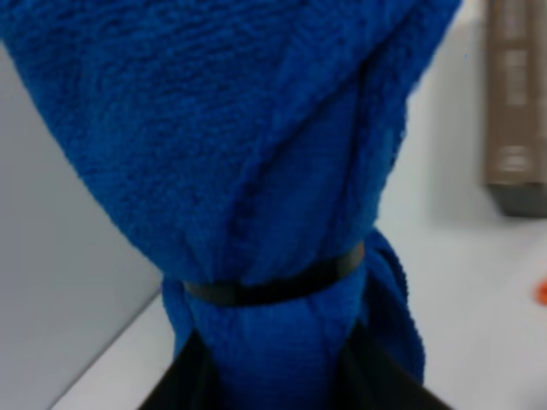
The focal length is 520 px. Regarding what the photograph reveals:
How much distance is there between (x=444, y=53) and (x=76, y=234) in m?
0.31

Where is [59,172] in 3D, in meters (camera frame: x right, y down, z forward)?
(-0.141, -0.019, 0.345)

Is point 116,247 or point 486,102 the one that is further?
point 116,247

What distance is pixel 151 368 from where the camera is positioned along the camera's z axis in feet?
1.50

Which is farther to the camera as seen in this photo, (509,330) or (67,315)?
(67,315)

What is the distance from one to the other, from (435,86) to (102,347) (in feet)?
1.19

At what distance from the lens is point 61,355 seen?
1.480ft

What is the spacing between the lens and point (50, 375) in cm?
45.7

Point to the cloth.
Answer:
[257,154]

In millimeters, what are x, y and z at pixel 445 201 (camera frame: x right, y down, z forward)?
(120, 0, 362)

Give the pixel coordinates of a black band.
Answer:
(273, 289)

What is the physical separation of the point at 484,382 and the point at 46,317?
0.32m

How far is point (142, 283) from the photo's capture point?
453 mm

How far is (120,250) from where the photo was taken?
418 mm

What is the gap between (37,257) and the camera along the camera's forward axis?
14.79 inches

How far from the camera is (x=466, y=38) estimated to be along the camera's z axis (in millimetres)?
395

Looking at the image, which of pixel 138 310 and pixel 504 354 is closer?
pixel 504 354

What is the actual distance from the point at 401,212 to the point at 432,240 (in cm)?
3.2

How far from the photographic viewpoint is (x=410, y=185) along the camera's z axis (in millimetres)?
381
